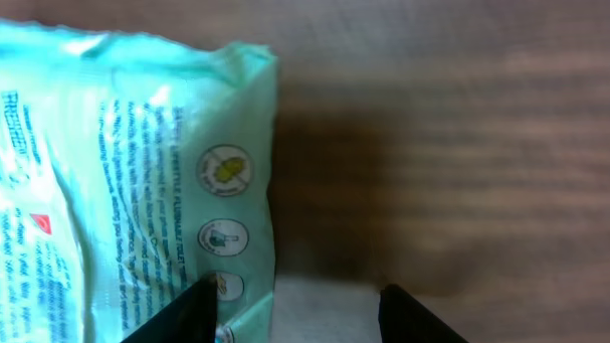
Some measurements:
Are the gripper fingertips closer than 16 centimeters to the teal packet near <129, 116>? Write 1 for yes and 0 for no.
1
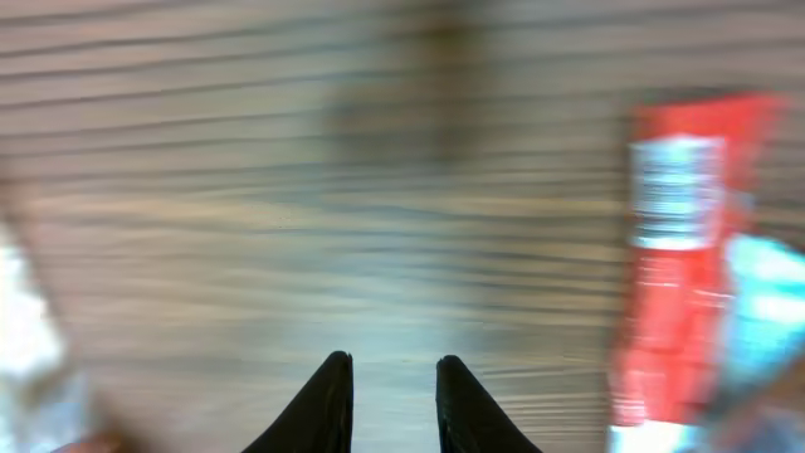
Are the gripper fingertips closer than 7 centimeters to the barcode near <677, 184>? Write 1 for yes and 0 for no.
0
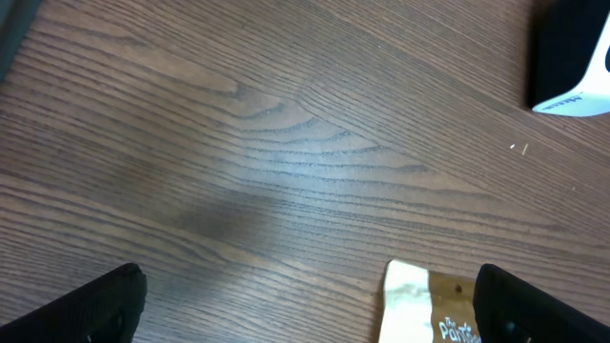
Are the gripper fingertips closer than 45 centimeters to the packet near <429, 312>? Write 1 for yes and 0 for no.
1
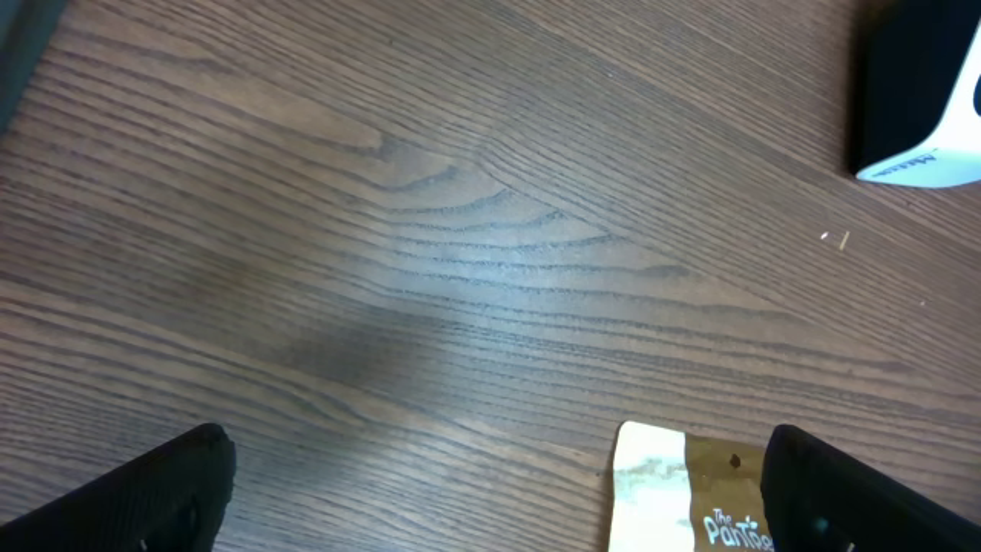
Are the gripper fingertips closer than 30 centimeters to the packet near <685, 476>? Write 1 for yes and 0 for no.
1
